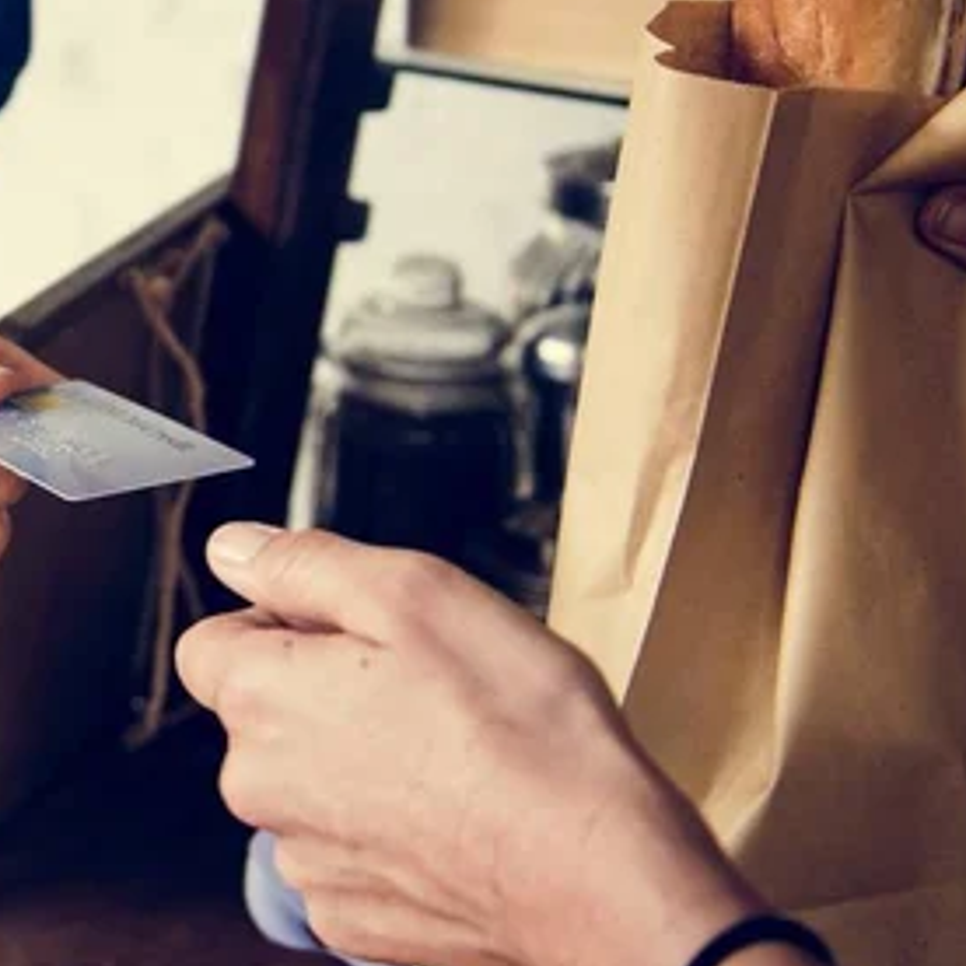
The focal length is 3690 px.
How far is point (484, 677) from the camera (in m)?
0.901
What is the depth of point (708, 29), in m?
1.026
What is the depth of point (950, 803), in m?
0.991
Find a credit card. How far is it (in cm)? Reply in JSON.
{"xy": [82, 442], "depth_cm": 110.9}
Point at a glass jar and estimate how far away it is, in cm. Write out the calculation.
Position in the image: (414, 418)
Endpoints: (407, 547), (425, 257)
Apparent size = sqrt((425 - 407)**2 + (547 - 257)**2) = 291 px
True size ~ 11.6 cm
Depth = focal length * true size / apparent size = 3690 * 11.6 / 291 = 147.1 cm
